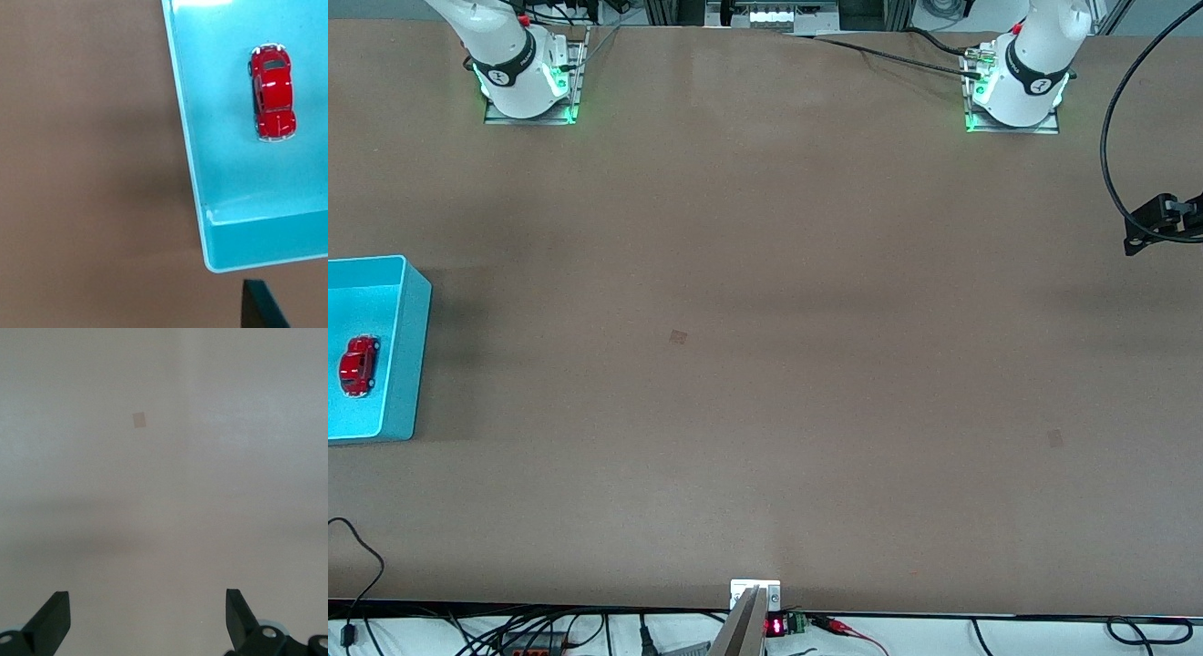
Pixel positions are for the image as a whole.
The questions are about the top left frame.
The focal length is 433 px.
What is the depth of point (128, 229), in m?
0.568
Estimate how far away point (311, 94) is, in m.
0.527
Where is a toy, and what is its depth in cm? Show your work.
Position in the image: (273, 91)
Edges: (268, 44), (277, 137)
Size in the image = √((277 - 268)² + (137 - 44)²) = 93 px
Physical size ≈ 11.1 cm
Depth = focal length · physical size / size in the image = 433 · 11.1 / 93 = 51.7 cm
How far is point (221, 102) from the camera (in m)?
0.535
